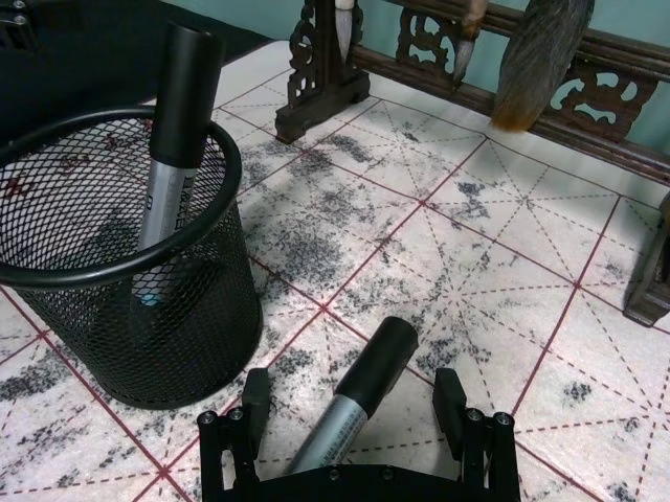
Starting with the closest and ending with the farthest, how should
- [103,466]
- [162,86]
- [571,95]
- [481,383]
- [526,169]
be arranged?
[162,86], [103,466], [481,383], [571,95], [526,169]

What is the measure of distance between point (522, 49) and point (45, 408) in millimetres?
269

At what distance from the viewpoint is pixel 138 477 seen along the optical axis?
0.161 m

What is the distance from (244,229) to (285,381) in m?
0.101

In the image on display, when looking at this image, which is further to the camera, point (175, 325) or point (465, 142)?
point (465, 142)

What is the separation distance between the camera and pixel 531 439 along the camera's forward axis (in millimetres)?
173

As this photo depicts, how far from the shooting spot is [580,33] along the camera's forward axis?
183mm

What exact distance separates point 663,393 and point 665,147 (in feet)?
0.670

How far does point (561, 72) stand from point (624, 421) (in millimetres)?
161

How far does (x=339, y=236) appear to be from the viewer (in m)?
0.248

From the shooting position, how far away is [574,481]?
16.3 cm

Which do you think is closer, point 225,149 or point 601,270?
point 225,149

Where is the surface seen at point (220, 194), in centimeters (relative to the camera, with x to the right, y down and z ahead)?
(-3.5, -1.8, 12.8)

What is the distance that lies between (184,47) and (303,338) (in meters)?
0.134

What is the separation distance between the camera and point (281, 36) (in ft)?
1.473

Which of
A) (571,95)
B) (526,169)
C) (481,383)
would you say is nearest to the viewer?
(481,383)

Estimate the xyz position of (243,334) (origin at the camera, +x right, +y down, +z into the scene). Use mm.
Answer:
(-40, 37, 184)

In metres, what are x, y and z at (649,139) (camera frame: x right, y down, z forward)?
(0.234, -0.083, 0.302)

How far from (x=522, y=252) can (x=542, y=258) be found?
1.1 cm

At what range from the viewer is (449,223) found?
257 mm

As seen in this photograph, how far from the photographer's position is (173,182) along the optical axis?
0.489 ft

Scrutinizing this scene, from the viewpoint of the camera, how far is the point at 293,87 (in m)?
0.294

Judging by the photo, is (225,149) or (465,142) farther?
(465,142)
